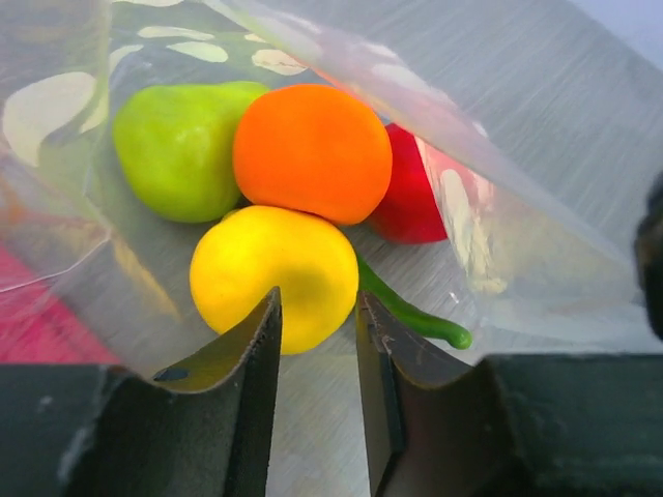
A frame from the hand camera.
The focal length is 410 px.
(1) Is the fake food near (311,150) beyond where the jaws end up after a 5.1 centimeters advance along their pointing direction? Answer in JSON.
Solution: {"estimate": true}
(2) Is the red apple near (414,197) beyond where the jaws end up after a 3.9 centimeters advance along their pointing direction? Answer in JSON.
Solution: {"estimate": true}
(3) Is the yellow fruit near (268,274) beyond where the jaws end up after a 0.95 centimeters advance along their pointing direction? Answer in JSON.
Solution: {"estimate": true}
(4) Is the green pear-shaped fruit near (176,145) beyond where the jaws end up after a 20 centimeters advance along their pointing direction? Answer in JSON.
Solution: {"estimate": false}
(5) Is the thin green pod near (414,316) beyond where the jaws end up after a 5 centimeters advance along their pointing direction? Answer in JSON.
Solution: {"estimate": false}
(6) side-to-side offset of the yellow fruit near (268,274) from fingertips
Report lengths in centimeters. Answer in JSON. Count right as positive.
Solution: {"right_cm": -2.3}
